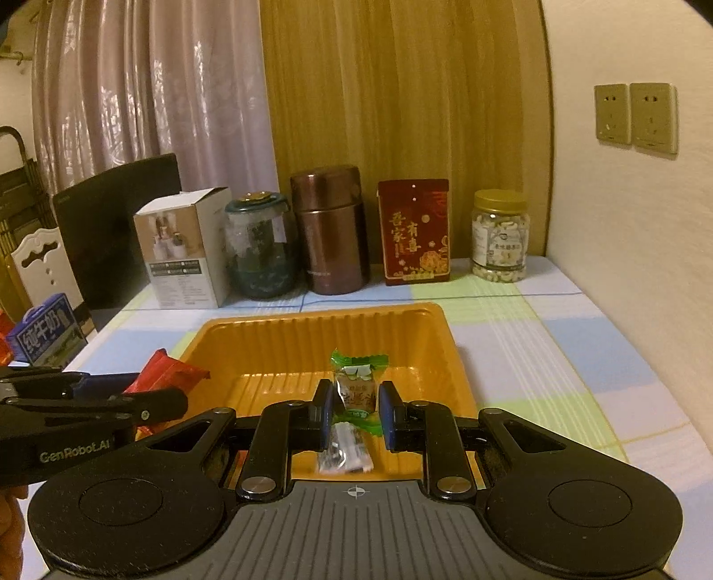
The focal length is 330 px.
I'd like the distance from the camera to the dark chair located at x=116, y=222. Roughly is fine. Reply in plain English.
The dark chair located at x=116, y=222 sits about 65cm away.
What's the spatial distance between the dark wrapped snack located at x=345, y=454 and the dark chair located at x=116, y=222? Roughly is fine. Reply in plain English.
I get 78cm.
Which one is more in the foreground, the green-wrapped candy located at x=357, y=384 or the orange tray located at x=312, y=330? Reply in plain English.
The green-wrapped candy, I think.
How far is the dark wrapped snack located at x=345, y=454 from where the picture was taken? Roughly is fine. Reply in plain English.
Somewhere near 24cm.
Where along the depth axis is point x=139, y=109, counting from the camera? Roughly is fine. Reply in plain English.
Approximately 108cm.
